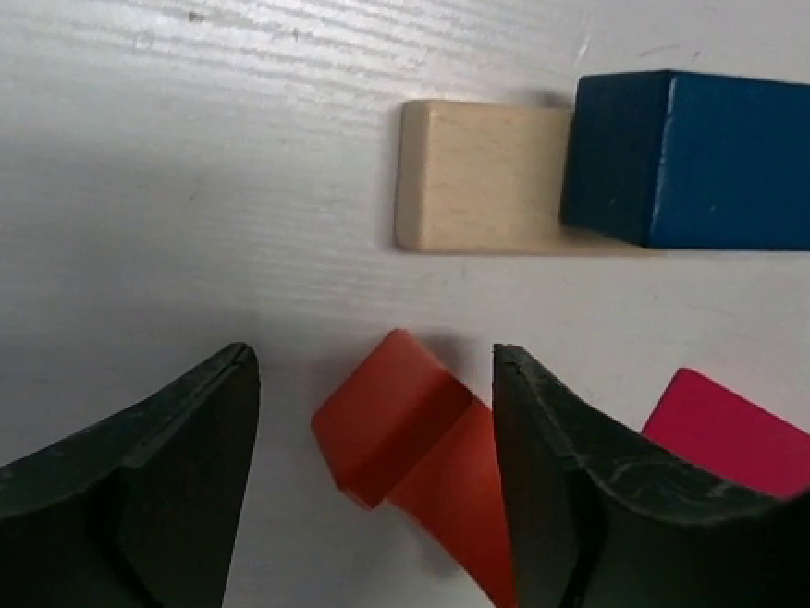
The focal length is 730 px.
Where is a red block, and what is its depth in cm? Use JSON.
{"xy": [705, 424], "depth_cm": 18.0}
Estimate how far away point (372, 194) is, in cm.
15.2
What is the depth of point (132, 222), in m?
0.139
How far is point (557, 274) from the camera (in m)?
0.169
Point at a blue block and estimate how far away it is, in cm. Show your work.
Pixel: (711, 161)
Edges: (735, 248), (752, 80)
Apparent span = sqrt((752 - 735)**2 + (248 - 80)**2) = 169 px
Real span ~ 2.8 cm
Depth = focal length * real span / apparent span = 730 * 2.8 / 169 = 12.1 cm
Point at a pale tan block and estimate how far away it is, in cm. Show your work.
Pixel: (479, 183)
Edges: (516, 252), (519, 108)
Apparent span = sqrt((519 - 516)**2 + (252 - 108)**2) = 144 px
Real span ~ 2.9 cm
Depth = focal length * real span / apparent span = 730 * 2.9 / 144 = 14.7 cm
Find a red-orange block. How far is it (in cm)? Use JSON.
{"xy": [405, 437], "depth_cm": 14.0}
